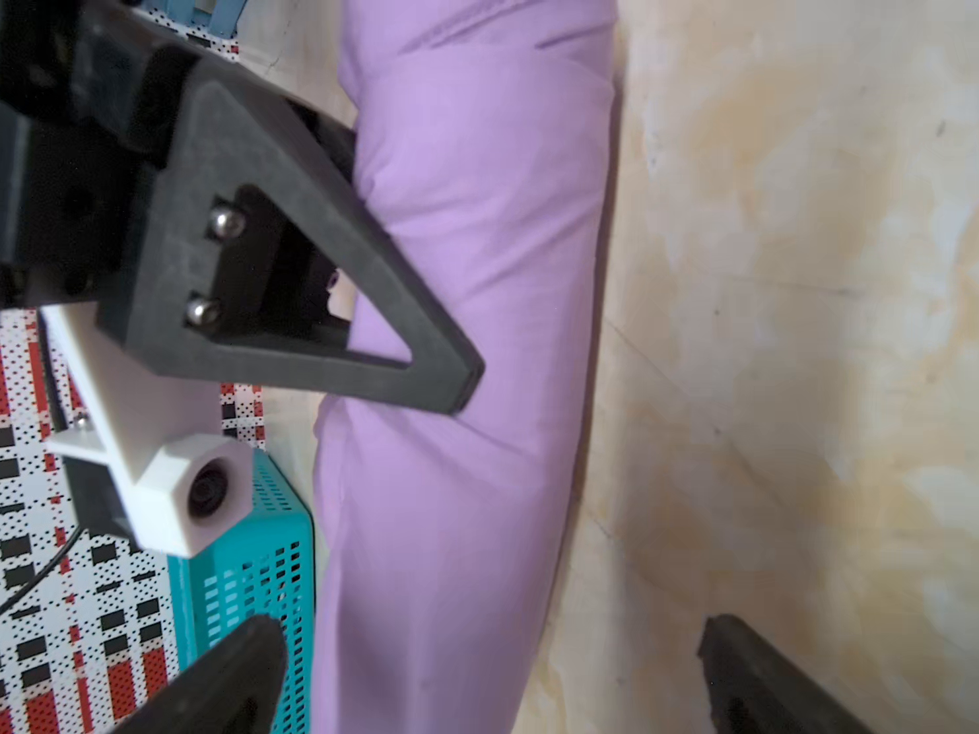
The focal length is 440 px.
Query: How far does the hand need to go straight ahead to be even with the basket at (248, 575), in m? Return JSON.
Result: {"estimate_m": 0.207}
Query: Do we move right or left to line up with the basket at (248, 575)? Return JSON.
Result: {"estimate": "left"}
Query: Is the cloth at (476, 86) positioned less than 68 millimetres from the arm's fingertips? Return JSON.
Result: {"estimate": false}
